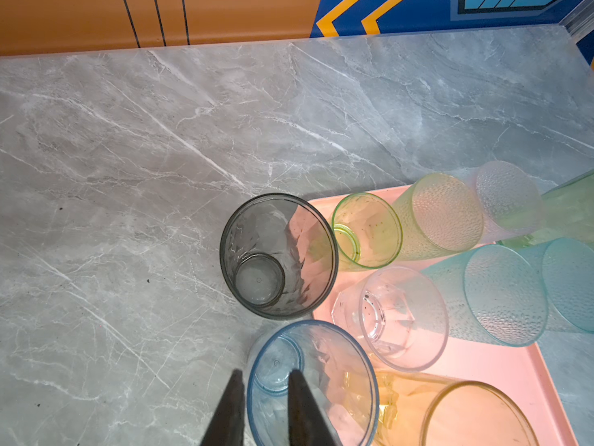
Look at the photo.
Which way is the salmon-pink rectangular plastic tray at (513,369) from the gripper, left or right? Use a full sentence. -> The side of the gripper that the salmon-pink rectangular plastic tray at (513,369) is on is the right.
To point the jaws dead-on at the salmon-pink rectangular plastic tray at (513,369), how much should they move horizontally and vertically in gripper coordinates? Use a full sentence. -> It's 29.8 centimeters right and 20.3 centimeters down in the gripper's frame.
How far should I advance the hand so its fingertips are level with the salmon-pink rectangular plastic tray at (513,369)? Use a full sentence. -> Only counting the approach direction, the salmon-pink rectangular plastic tray at (513,369) is forward of the fingertip plane by 16.2 centimeters.
